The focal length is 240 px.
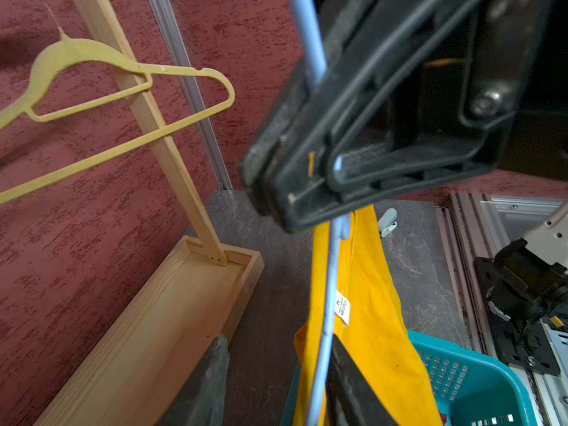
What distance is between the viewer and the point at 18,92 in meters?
0.357

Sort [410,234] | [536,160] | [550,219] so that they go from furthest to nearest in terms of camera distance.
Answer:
[410,234], [550,219], [536,160]

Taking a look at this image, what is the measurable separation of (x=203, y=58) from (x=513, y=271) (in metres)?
0.790

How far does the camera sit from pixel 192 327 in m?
0.509

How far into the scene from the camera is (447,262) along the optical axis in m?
0.545

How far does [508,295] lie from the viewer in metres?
0.415

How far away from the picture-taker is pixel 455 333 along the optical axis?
44.2 centimetres

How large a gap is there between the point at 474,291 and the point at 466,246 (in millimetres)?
110

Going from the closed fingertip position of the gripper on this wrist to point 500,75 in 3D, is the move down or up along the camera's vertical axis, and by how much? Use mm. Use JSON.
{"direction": "up", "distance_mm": 84}

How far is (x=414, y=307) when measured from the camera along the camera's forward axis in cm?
48.4

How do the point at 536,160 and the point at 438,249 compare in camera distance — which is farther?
the point at 438,249

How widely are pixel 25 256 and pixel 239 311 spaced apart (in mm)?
381

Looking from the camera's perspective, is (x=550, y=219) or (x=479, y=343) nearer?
(x=550, y=219)

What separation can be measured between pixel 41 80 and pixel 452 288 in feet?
2.400

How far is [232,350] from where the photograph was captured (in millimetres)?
471

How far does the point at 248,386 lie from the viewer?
1.386 ft

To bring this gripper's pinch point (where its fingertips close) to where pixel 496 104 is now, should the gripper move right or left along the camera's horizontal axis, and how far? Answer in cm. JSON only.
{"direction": "right", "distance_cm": 6.2}

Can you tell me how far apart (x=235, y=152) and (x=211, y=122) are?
0.118 meters

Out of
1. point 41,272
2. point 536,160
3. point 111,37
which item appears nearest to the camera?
point 536,160

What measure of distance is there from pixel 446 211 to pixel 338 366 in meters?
0.724

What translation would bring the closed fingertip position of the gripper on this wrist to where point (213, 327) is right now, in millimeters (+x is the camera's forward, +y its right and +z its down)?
(407, -146, 177)

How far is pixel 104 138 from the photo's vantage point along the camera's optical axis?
1.600ft

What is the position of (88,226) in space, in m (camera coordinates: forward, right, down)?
(0.472, -0.399, 0.026)

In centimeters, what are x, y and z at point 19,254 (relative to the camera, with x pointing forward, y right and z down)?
(37.4, -43.4, 6.3)

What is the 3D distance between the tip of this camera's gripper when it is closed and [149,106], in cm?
39.4

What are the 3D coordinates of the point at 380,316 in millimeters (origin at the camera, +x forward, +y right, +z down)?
(191, 75, 76)

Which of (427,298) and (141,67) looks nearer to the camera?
(141,67)
